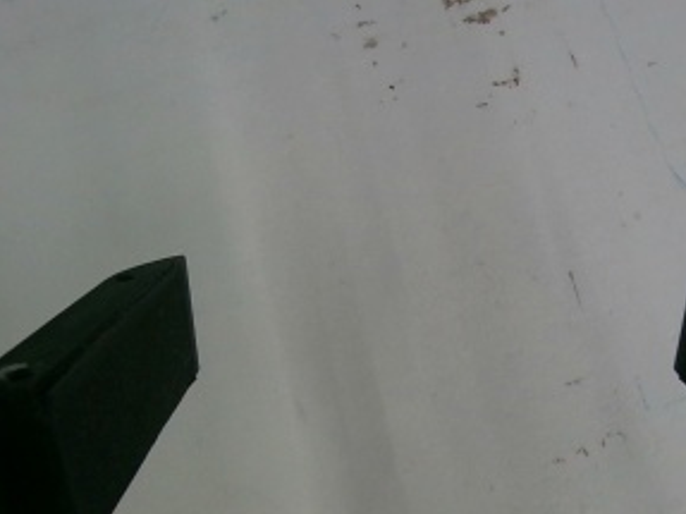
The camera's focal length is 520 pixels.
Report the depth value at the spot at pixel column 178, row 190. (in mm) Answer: 219
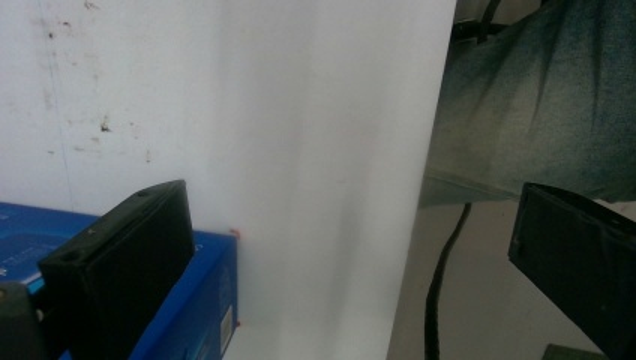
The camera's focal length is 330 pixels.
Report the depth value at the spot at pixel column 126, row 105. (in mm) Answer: 255
